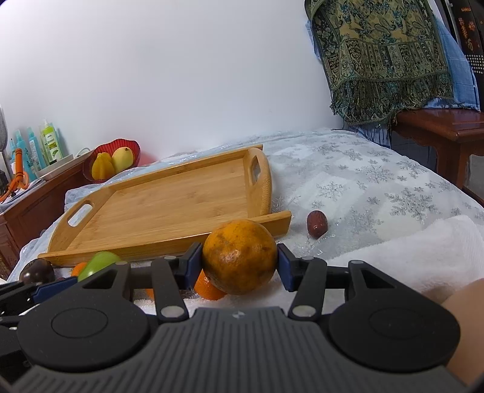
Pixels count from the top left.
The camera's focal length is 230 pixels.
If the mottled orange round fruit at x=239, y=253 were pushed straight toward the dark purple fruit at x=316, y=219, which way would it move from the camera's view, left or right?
Right.
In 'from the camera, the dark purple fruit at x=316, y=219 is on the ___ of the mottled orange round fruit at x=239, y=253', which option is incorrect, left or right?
Left.
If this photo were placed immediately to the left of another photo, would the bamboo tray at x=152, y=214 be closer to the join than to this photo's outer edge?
No.
